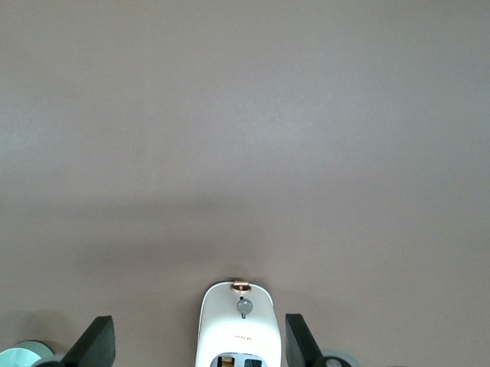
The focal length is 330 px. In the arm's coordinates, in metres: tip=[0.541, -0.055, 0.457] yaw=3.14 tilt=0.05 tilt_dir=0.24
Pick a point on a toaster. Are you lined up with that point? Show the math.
Toaster: at (238, 339)
Going straight down, the gripper lands at: (225, 204)
Offset right in the image ≈ 0.020 m
Offset up in the image ≈ -0.183 m
Image right, in the arm's axes = (cos(yaw), sin(yaw)) = (cos(3.14), sin(3.14)) = (-1.000, 0.002)
Image up, in the arm's axes = (-sin(yaw), cos(yaw)) = (-0.002, -1.000)
Move = offset right × image right + offset up × image up = 0.020 × (-1.000, 0.002) + (-0.183) × (-0.002, -1.000) = (-0.020, 0.183) m
Goal = tip + move = (0.541, -0.055) + (-0.020, 0.183) = (0.521, 0.128) m
Length of the move = √((-0.020)² + 0.183²) = 0.184 m
Lined up (within 0.02 m)? 0.184 ≥ 0.02, so no
